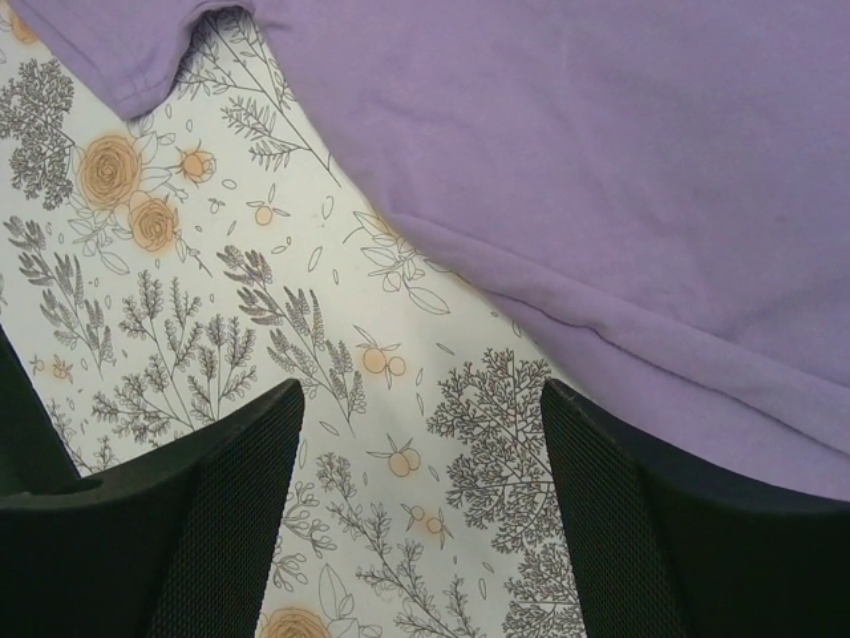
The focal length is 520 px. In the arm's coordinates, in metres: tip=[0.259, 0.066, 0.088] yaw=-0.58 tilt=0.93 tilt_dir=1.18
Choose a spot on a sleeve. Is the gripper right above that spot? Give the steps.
Sleeve: at (122, 47)
Going straight down, the gripper lands at: (466, 376)
Error right in the image ≈ -0.183 m
Error up in the image ≈ 0.170 m
Image right, in the arm's axes = (cos(yaw), sin(yaw)) = (cos(-0.58), sin(-0.58)) = (0.836, -0.548)
Image up, in the arm's axes = (-sin(yaw), cos(yaw)) = (0.548, 0.836)
Move = error right × image right + error up × image up = -0.183 × (0.836, -0.548) + 0.170 × (0.548, 0.836) = (-0.060, 0.242) m
Target = tip + move = (0.259, 0.066) + (-0.060, 0.242) = (0.199, 0.308) m
Distance to move = √((-0.060)² + 0.242²) = 0.249 m
Lined up (within 0.02 m)? 0.249 ≥ 0.02, so no
